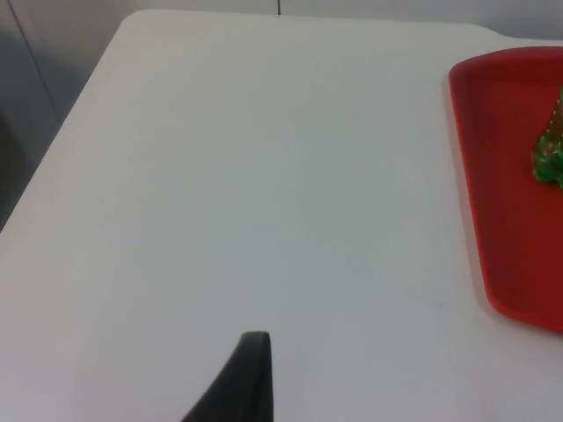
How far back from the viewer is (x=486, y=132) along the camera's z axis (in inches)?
23.14

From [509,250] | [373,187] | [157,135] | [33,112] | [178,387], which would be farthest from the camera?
[33,112]

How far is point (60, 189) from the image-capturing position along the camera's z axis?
1.762ft

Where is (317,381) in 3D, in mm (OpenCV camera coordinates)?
(24, 120, 404)

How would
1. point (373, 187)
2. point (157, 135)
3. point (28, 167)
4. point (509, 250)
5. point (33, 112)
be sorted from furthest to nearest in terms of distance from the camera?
1. point (28, 167)
2. point (33, 112)
3. point (157, 135)
4. point (373, 187)
5. point (509, 250)

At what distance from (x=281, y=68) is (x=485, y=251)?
13.50 inches

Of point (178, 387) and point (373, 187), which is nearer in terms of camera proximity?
point (178, 387)

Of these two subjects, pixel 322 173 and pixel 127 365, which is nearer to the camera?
pixel 127 365

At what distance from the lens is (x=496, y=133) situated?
587mm

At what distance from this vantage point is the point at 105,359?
0.42 meters

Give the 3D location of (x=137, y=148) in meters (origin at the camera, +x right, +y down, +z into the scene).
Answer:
(-0.156, -0.077, 0.575)

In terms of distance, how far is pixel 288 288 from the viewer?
0.46 m

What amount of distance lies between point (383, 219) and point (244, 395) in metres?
0.43

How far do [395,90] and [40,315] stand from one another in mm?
444

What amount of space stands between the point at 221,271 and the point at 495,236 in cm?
24.9

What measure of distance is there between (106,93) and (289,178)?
25.7cm

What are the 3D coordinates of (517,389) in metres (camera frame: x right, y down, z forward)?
(0.171, 0.124, 0.400)

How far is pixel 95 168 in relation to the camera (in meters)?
0.56

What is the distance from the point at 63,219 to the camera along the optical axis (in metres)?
0.51

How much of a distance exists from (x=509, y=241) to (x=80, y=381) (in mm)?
378

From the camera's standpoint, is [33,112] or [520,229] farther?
[33,112]

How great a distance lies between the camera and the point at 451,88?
615 millimetres

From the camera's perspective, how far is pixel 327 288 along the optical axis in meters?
0.46
